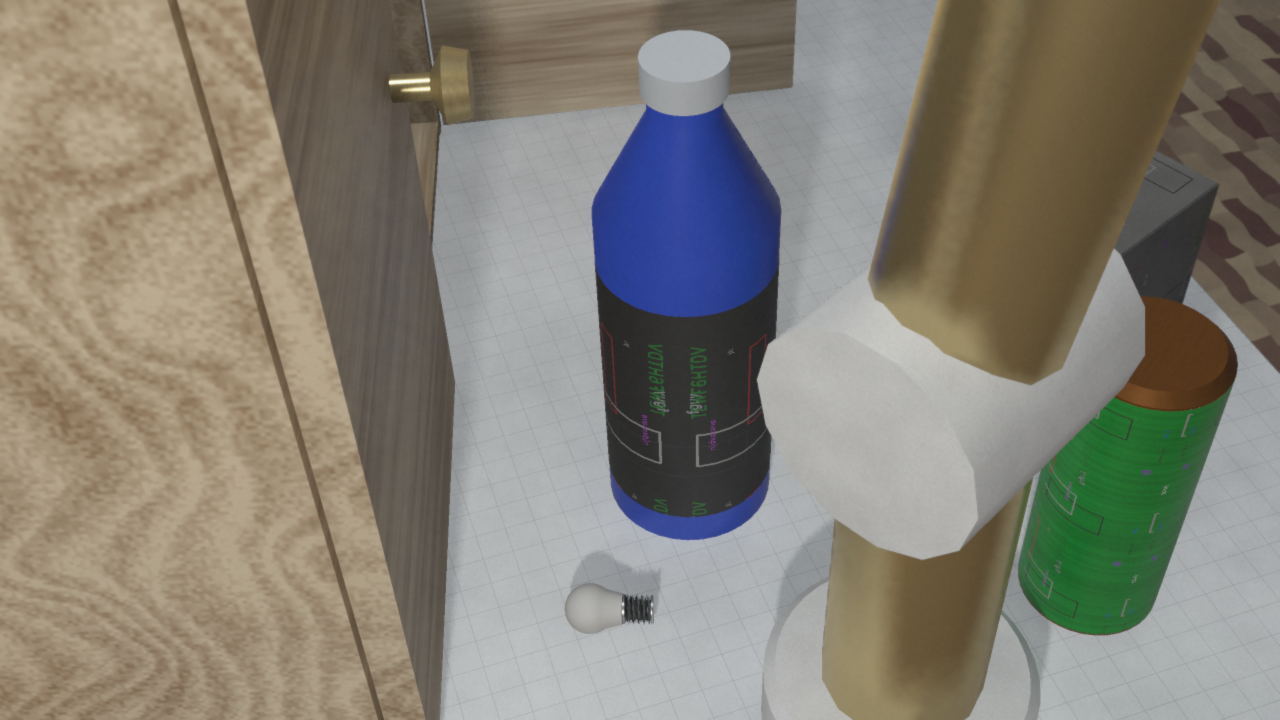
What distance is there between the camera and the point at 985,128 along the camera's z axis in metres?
0.321

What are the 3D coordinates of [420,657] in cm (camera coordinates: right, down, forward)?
(-7.5, 10.2, 51.0)

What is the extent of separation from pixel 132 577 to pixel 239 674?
57 mm

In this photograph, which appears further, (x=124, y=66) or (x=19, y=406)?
(x=19, y=406)

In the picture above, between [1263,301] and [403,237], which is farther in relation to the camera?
[1263,301]

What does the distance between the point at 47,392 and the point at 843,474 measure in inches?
8.34

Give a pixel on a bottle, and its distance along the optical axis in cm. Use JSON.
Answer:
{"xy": [686, 300], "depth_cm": 51.4}

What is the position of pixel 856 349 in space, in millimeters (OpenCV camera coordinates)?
(55, -3, 375)

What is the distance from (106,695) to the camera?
1.585 feet

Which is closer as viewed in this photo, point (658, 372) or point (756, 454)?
point (658, 372)

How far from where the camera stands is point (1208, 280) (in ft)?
6.784

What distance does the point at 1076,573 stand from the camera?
1.787 feet

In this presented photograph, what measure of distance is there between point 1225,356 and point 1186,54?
0.207 meters

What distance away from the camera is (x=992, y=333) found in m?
0.362

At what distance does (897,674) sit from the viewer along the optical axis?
47.7cm

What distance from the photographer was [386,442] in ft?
1.525

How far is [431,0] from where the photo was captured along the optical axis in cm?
75.8

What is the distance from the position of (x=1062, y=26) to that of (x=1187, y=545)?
0.362 meters
